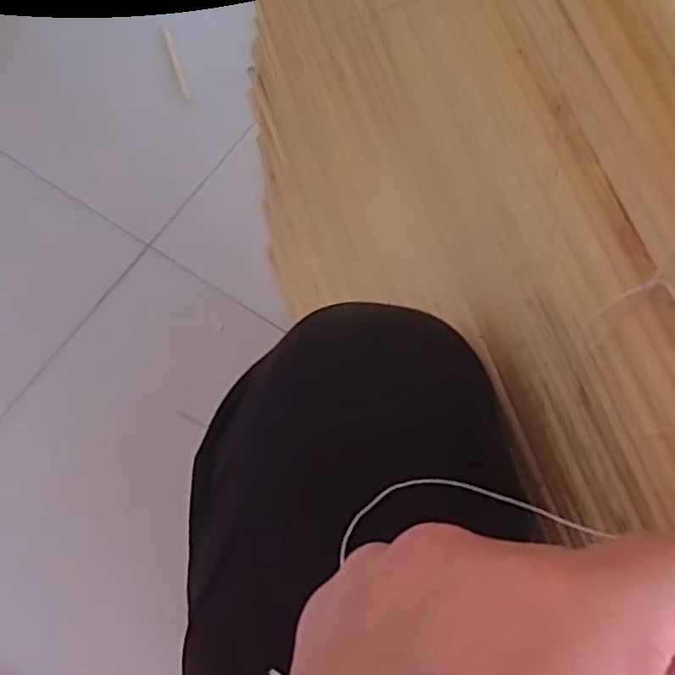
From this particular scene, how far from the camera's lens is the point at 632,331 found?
0.711 ft

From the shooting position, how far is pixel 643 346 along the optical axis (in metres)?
0.214

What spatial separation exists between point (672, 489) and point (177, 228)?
2.066ft

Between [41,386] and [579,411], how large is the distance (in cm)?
60.9

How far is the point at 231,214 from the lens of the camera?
742 mm

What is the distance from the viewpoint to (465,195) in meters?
0.294

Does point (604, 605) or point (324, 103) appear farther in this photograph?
point (324, 103)

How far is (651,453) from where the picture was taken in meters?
0.224

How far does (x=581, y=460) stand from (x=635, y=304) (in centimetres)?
7.9

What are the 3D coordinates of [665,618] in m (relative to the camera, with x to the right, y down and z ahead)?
(0.055, 0.047, 0.112)

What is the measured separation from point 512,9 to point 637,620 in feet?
0.661

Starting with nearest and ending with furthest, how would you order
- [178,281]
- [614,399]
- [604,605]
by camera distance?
[604,605] → [614,399] → [178,281]

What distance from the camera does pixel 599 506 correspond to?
25.9cm

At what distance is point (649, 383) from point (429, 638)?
0.460 feet

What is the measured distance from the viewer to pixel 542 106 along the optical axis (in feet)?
0.753

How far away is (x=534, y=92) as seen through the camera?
0.232 m

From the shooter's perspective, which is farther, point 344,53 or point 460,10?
point 344,53

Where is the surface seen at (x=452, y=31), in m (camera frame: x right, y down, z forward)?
(0.047, -0.125, 0.273)

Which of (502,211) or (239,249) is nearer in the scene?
(502,211)

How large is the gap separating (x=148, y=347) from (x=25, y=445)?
15.8cm

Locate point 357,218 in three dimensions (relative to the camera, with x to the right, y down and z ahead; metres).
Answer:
(0.013, -0.079, 0.440)

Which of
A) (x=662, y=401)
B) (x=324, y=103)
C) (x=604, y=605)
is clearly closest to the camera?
(x=604, y=605)

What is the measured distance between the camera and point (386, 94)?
35.1 centimetres
